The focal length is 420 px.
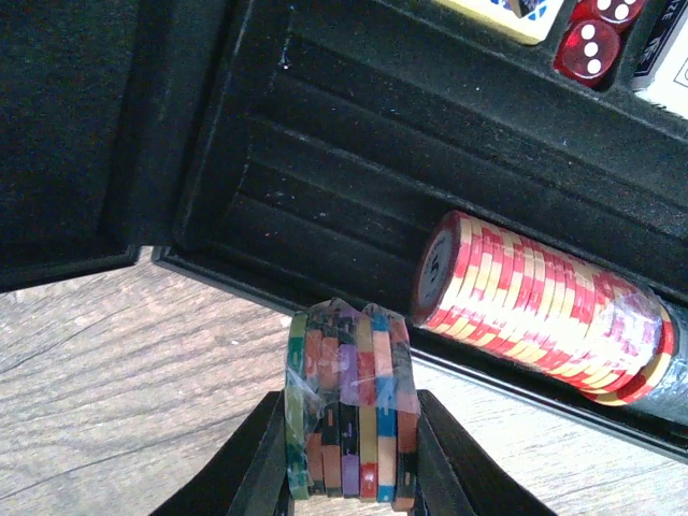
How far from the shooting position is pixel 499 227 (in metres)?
0.13

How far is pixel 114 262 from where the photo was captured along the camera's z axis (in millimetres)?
119

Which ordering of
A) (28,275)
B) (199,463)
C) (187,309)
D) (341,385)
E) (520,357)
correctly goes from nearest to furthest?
(341,385) < (28,275) < (520,357) < (187,309) < (199,463)

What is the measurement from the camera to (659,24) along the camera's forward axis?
0.12 metres

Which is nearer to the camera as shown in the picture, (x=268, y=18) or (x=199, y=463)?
(x=268, y=18)

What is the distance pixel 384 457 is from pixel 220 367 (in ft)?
0.41

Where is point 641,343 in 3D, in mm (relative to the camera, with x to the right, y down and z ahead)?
(87, 24, 123)

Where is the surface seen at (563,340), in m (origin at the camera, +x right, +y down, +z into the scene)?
(0.063, 0.023, 0.123)

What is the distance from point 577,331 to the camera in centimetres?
12.2

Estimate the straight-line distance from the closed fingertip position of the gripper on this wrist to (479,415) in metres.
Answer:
0.11

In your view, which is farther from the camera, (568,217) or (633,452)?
(633,452)

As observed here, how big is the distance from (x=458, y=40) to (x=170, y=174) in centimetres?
9.0

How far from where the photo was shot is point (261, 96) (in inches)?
5.21

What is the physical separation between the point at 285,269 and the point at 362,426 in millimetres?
78

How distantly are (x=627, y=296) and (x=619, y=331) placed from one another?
12mm

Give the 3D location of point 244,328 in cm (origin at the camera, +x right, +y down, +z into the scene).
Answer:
(-4.3, 2.8, 17.5)

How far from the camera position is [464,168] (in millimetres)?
144

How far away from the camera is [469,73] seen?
0.13 m

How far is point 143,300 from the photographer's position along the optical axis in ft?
0.56

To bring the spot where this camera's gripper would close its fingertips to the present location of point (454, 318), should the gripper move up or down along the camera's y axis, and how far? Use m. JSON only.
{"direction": "up", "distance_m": 0.018}

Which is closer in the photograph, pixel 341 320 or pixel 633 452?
pixel 341 320

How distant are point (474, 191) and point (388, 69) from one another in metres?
0.05

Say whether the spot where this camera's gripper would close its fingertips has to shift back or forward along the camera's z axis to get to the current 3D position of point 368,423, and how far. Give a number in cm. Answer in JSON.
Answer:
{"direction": "back", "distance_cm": 2.1}

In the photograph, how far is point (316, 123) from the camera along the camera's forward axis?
14.0 cm

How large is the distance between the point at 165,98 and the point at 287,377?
0.08m

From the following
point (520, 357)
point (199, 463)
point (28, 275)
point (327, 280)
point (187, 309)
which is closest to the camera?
point (28, 275)

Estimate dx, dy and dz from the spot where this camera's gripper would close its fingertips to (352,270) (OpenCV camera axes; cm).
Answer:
(0.1, -3.1, 6.1)
